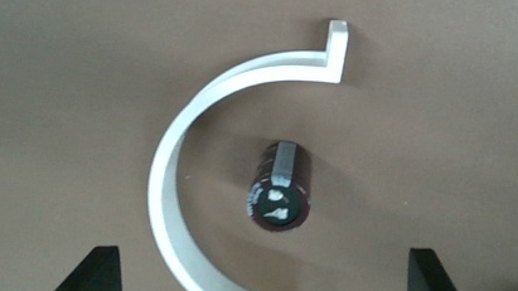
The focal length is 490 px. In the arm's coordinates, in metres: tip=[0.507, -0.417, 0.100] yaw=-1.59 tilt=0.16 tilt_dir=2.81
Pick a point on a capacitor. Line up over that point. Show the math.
Capacitor: at (279, 202)
Spot straight below the gripper: (279, 194)
Gap right in the image ≈ -0.001 m
Gap up in the image ≈ -0.004 m
Image right, in the arm's axes = (cos(yaw), sin(yaw)) = (cos(-1.59), sin(-1.59)) = (-0.019, -1.000)
Image up, in the arm's axes = (-sin(yaw), cos(yaw)) = (1.000, -0.019)
Move = gap right × image right + gap up × image up = -0.001 × (-0.019, -1.000) + (-0.004) × (1.000, -0.019) = (-0.004, 0.001) m
New position = tip + move = (0.507, -0.417) + (-0.004, 0.001) = (0.503, -0.416) m
Distance to move = √((-0.004)² + 0.001²) = 0.004 m
Lined up before the move (within 0.02 m)? 0.004 < 0.02, so yes
